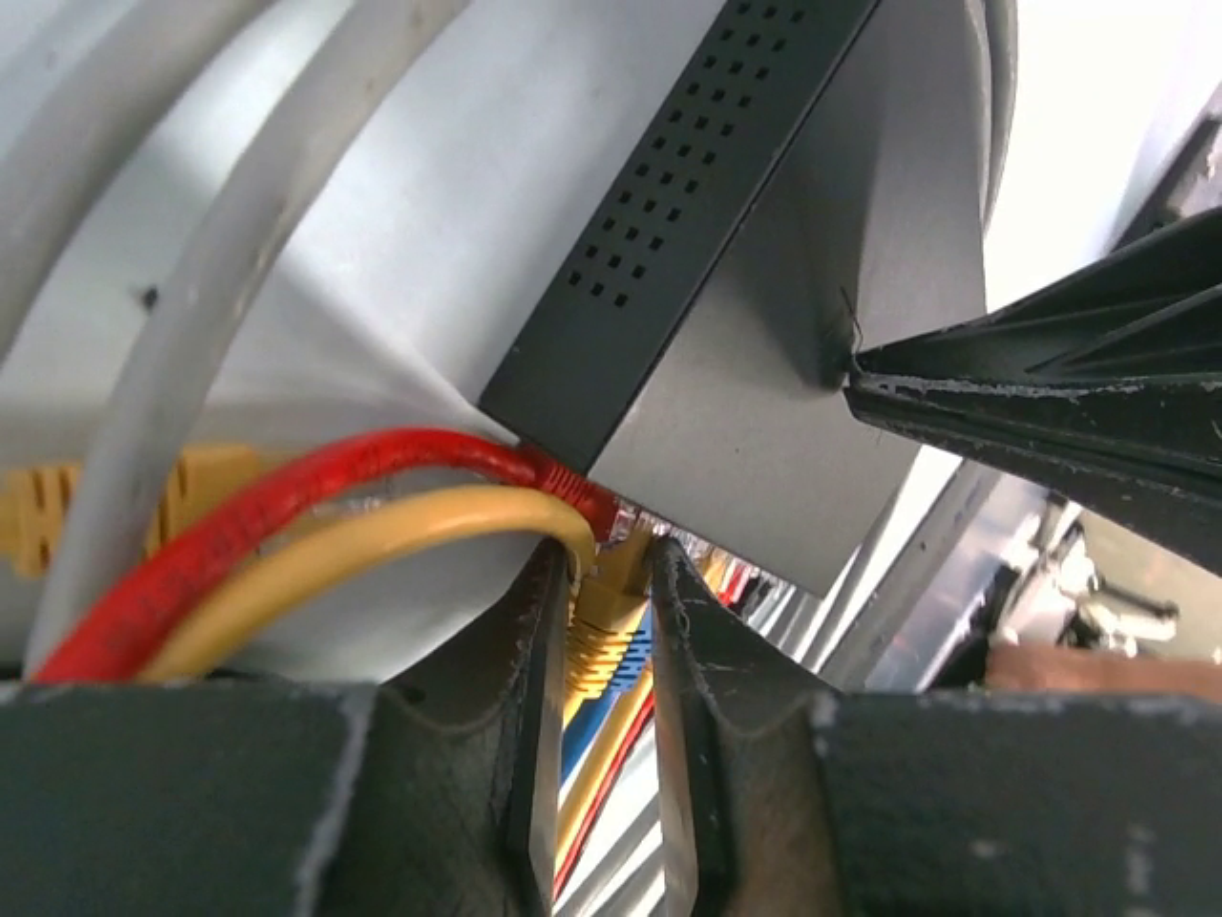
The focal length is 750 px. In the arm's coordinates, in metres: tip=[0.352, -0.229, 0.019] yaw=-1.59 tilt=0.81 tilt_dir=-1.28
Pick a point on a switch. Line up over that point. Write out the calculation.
Switch: at (766, 287)
Going straight down, the gripper lands at: (573, 528)
Error right in the picture ≈ 0.021 m
Error up in the picture ≈ 0.054 m
Picture right, in the arm's axes = (cos(yaw), sin(yaw)) = (cos(-1.59), sin(-1.59)) = (-0.019, -1.000)
Picture up, in the arm's axes = (-sin(yaw), cos(yaw)) = (1.000, -0.019)
Move = error right × picture right + error up × picture up = 0.021 × (-0.019, -1.000) + 0.054 × (1.000, -0.019) = (0.054, -0.022) m
Goal = tip + move = (0.352, -0.229) + (0.054, -0.022) = (0.406, -0.251) m
Length of the move = √(0.054² + (-0.022)²) = 0.058 m
Lined up already (within 0.02 m)? 0.058 ≥ 0.02, so no
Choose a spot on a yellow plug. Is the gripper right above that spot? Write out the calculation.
Yellow plug: at (608, 637)
Going straight down, the gripper lands at: (573, 528)
Error right in the picture ≈ -0.012 m, after correcting for the viewing angle (in raw pixels, the point is right of the landing spot)
Error up in the picture ≈ -0.006 m
Picture right, in the arm's axes = (cos(yaw), sin(yaw)) = (cos(-1.59), sin(-1.59)) = (-0.019, -1.000)
Picture up, in the arm's axes = (-sin(yaw), cos(yaw)) = (1.000, -0.019)
Move = error right × picture right + error up × picture up = -0.012 × (-0.019, -1.000) + (-0.006) × (1.000, -0.019) = (-0.006, 0.012) m
Goal = tip + move = (0.352, -0.229) + (-0.006, 0.012) = (0.346, -0.217) m
Length of the move = √((-0.006)² + 0.012²) = 0.013 m
Lined up (within 0.02 m)? 0.013 < 0.02, so yes
